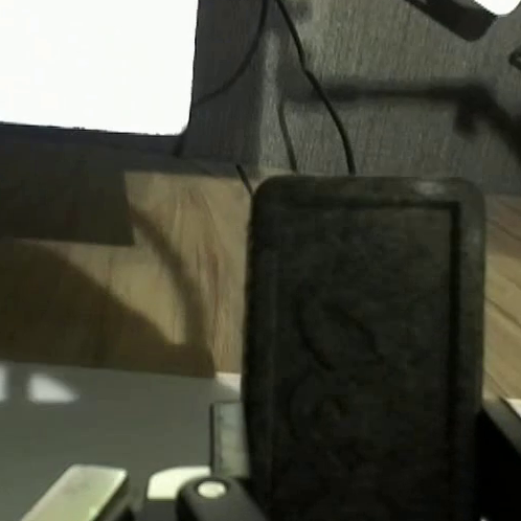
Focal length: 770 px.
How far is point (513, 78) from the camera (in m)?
1.284
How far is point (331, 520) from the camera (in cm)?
15.6
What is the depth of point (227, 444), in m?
0.142
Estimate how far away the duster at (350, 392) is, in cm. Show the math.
Physical size: about 5.0 cm
Endpoints: (241, 391), (482, 395)
Size in pixels = sqrt((482 - 241)^2 + (395 - 391)^2) = 241 px
Distance = focal length * physical size / size in pixels = 770 * 5.0 / 241 = 16.0 cm
